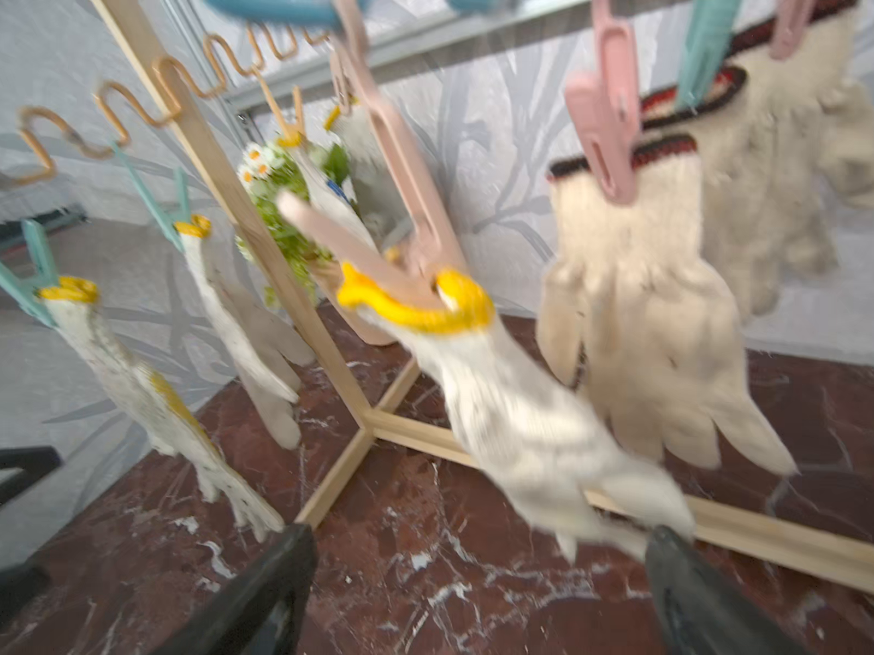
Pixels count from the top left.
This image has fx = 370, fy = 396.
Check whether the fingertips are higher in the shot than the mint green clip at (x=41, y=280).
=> Nope.
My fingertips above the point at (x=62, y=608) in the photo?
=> Yep.
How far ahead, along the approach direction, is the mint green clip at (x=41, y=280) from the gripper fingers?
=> Approx. 15 cm.
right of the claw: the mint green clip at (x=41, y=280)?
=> Nope.
